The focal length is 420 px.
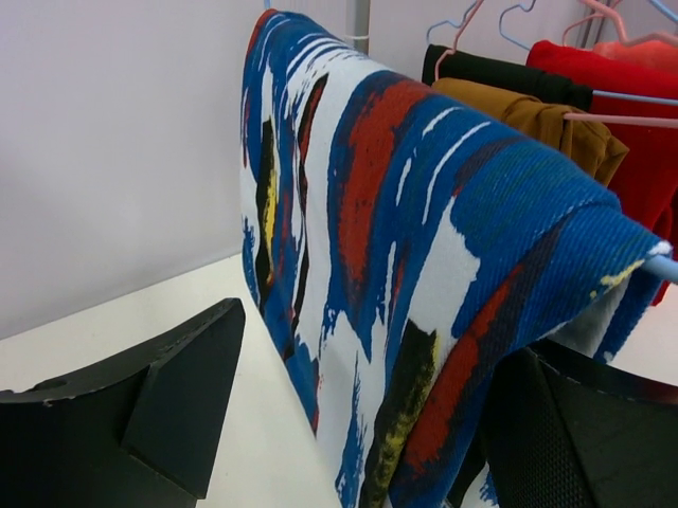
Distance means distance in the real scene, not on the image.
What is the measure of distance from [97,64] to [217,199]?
0.738 ft

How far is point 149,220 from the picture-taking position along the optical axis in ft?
1.931

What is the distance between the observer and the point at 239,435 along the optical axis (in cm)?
44.5

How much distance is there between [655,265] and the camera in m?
0.079

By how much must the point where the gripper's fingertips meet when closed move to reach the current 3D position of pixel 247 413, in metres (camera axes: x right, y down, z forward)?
(-0.110, 0.159, 0.314)

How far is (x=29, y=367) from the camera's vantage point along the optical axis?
534mm

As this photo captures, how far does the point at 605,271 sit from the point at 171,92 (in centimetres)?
54.2

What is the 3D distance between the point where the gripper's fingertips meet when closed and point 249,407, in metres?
0.371

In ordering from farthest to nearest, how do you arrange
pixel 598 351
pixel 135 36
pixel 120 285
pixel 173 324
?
pixel 120 285 → pixel 173 324 → pixel 135 36 → pixel 598 351

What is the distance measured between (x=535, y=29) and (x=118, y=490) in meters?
0.844

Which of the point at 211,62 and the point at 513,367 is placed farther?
the point at 211,62

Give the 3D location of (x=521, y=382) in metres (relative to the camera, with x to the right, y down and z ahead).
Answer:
(0.039, 0.028, 0.091)

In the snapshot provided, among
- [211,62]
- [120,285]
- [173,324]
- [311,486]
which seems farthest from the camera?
[120,285]

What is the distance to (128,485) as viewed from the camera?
7.6cm

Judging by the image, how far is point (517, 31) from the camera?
0.686 m

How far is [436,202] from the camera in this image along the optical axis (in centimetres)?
10.9

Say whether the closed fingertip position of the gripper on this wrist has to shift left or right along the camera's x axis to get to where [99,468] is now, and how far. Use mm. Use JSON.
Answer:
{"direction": "left", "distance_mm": 42}

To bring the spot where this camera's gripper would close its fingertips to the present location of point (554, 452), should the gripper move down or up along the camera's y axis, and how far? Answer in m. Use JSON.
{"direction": "down", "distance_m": 0.018}

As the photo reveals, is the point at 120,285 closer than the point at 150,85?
No

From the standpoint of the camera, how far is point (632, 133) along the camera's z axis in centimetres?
40.8

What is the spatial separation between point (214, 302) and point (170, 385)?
52.4 cm

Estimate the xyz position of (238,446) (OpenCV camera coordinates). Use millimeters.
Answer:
(-112, 203, 436)

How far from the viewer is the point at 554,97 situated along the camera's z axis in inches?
16.78

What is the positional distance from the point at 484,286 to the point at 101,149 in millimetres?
548

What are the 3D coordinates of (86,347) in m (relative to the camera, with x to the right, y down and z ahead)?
(-0.347, 0.125, 0.551)

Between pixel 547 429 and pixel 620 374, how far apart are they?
0.059 feet

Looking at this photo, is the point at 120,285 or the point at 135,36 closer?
the point at 135,36
